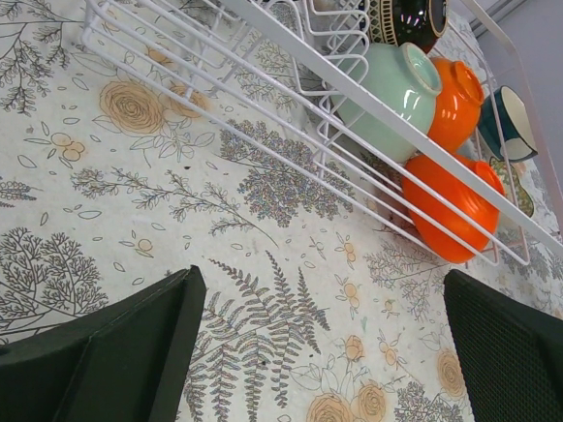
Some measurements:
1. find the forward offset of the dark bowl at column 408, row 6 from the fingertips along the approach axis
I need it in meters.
0.327 m
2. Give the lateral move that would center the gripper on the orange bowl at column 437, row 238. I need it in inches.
right 3.9 in
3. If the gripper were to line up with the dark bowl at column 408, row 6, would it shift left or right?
right
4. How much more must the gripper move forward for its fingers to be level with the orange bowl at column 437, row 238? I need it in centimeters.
14.4 cm
